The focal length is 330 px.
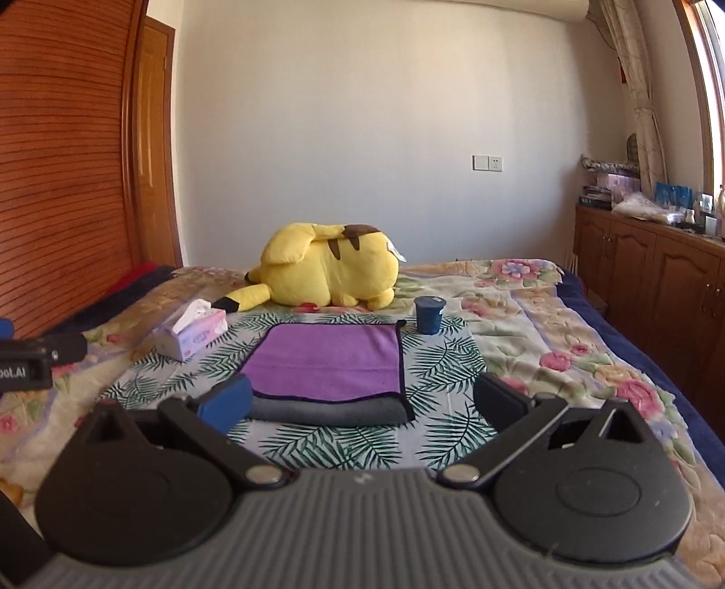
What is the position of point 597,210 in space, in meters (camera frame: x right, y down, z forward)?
(1.204, -0.447, 1.384)

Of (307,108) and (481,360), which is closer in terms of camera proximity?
(481,360)

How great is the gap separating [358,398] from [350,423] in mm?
43

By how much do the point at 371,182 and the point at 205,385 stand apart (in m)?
1.483

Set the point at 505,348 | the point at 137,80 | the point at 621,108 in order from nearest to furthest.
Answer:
the point at 505,348, the point at 137,80, the point at 621,108

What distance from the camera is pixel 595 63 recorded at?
1288 mm

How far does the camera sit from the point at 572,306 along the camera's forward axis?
32.18 inches

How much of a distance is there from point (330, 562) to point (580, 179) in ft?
6.901

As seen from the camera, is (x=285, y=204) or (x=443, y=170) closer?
(x=443, y=170)

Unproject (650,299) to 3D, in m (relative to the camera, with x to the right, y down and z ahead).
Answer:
(1.172, 0.010, 1.003)

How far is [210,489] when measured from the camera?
49 mm

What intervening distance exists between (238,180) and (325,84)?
2.423 feet

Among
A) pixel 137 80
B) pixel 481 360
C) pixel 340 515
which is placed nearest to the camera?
pixel 340 515

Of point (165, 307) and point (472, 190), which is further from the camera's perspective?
point (472, 190)

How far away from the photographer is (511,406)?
0.317ft

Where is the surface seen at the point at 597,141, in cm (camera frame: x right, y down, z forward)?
(137.7, -91.4, 146.6)

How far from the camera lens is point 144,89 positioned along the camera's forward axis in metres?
1.345

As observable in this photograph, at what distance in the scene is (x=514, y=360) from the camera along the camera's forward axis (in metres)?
0.584

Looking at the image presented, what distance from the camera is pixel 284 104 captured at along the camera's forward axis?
5.283 ft

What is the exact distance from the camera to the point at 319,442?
38.3cm

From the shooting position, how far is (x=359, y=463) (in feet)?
1.158

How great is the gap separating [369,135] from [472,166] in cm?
57.3

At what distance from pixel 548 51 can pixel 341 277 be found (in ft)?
6.012
